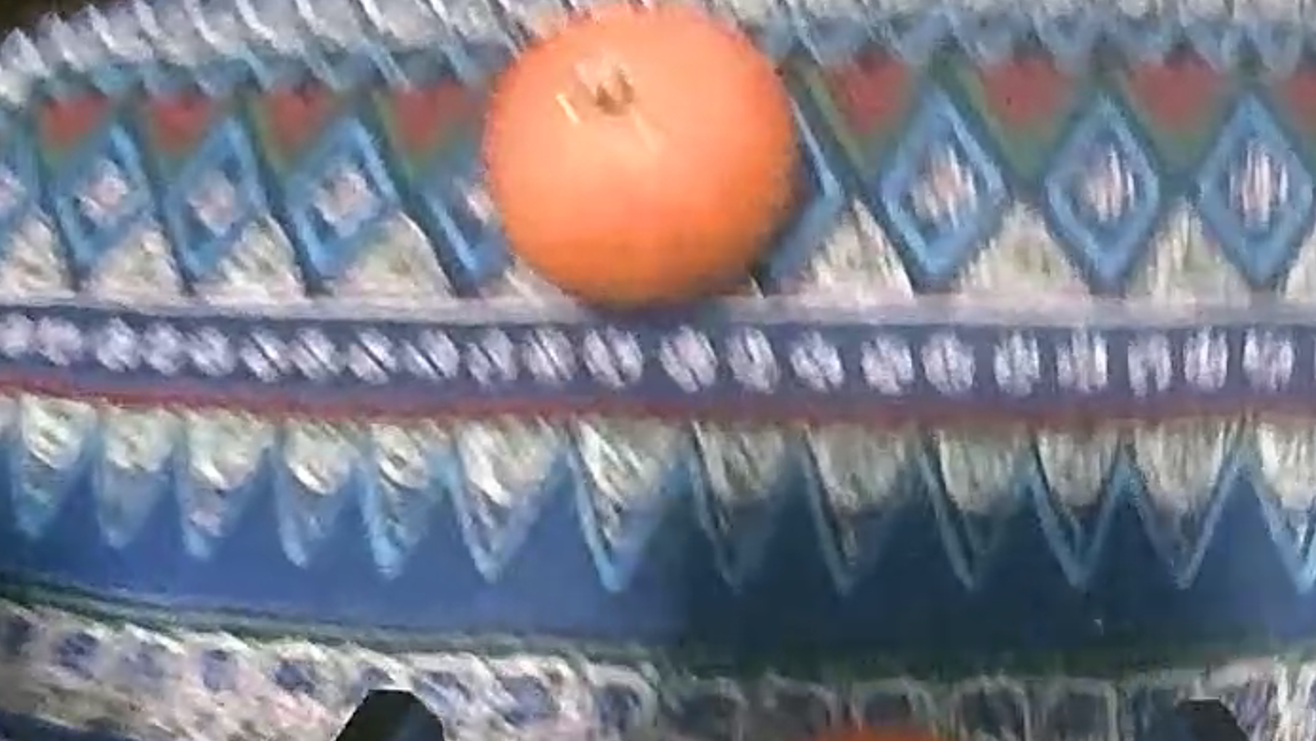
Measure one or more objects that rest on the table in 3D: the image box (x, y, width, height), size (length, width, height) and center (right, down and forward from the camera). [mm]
- orange fruit: [482, 4, 319, 304], [59, 50, 57], [-1, -36, 241] mm

